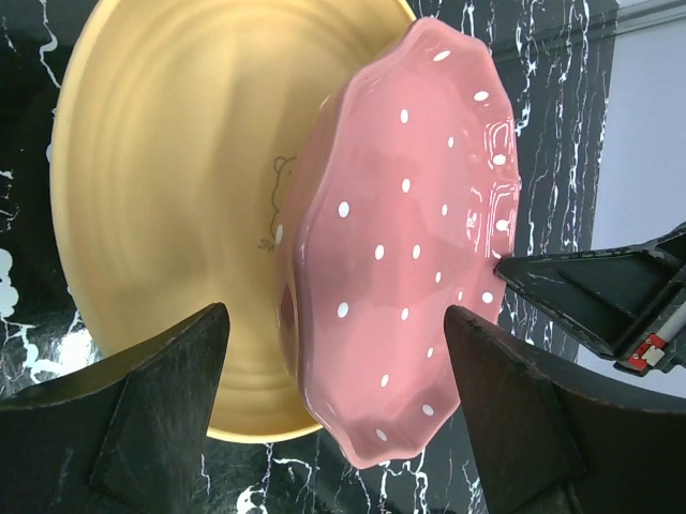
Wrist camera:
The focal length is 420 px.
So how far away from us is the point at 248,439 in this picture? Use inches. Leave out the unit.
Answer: 6.1
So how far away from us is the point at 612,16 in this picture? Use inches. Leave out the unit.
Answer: 22.6
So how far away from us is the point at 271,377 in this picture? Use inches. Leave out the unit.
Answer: 7.3
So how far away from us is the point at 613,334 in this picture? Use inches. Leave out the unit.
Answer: 9.2
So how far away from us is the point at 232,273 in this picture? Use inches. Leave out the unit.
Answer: 6.6
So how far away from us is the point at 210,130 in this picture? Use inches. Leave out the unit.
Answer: 6.1
